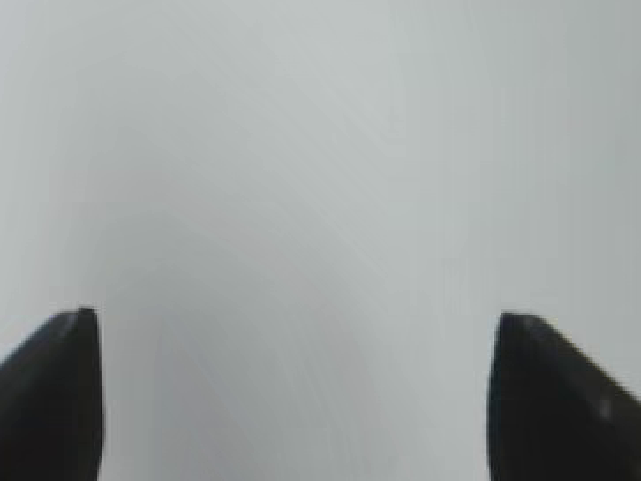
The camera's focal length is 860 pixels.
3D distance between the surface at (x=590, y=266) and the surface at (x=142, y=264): 0.160 m.
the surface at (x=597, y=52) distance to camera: 0.323 m.
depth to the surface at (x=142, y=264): 0.323 m.
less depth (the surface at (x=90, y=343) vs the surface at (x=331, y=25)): The surface at (x=90, y=343).
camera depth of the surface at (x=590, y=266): 0.307 m.
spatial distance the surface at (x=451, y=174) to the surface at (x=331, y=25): 0.076 m.
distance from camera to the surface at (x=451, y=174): 0.318 m.
